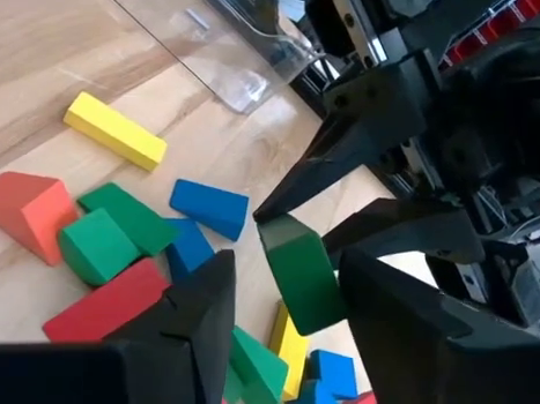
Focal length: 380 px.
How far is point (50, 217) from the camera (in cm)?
20.8
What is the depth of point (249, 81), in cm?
45.1
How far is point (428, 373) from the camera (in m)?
0.06
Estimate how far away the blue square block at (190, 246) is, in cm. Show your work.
Real size ≈ 3.1 cm
Opposite edges: (165, 252), (208, 242)
Size in the image = sqrt((208 - 165)^2 + (252 - 242)^2) = 44 px
Distance from the camera = focal length * real size / size in the image = 380 * 3.1 / 44 = 26.8 cm
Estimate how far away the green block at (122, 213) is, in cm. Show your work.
Real size ≈ 6.2 cm
Opposite edges: (92, 190), (166, 246)
Size in the image = sqrt((166 - 92)^2 + (246 - 190)^2) = 93 px
Distance from the camera = focal length * real size / size in the image = 380 * 6.2 / 93 = 25.3 cm
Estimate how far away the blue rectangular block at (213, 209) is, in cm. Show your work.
Real size ≈ 6.1 cm
Opposite edges: (171, 195), (245, 220)
Size in the image = sqrt((245 - 171)^2 + (220 - 195)^2) = 78 px
Distance from the camera = focal length * real size / size in the image = 380 * 6.1 / 78 = 29.7 cm
